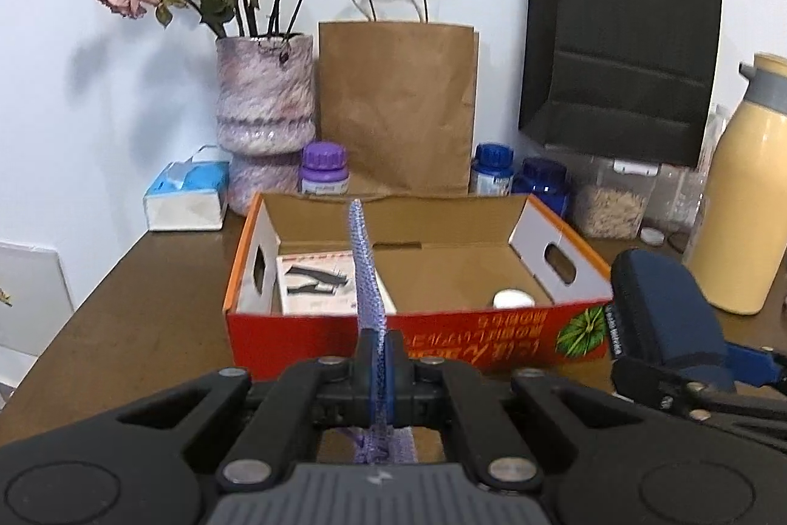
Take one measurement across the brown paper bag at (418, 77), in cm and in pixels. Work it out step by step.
True size ≈ 20.5 cm
Edge pixels: (319, 77), (475, 77)
Size in the image = 475 - 319 = 156 px
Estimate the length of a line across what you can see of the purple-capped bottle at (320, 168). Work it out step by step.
True size ≈ 5.8 cm
Edge pixels: (300, 168), (347, 168)
Size in the image = 347 - 300 = 47 px
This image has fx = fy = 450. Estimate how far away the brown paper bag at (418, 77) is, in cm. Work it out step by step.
Distance = focal length * true size / size in the image = 450 * 20.5 / 156 = 59.1 cm
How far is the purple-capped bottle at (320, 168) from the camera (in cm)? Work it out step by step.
Distance = focal length * true size / size in the image = 450 * 5.8 / 47 = 55.5 cm
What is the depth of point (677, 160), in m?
0.527
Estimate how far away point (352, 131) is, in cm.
58.5
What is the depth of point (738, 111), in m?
0.405
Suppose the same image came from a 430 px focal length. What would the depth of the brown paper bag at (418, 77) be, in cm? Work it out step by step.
Distance = focal length * true size / size in the image = 430 * 20.5 / 156 = 56.5 cm
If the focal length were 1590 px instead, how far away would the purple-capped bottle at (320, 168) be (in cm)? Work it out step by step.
Distance = focal length * true size / size in the image = 1590 * 5.8 / 47 = 196.2 cm
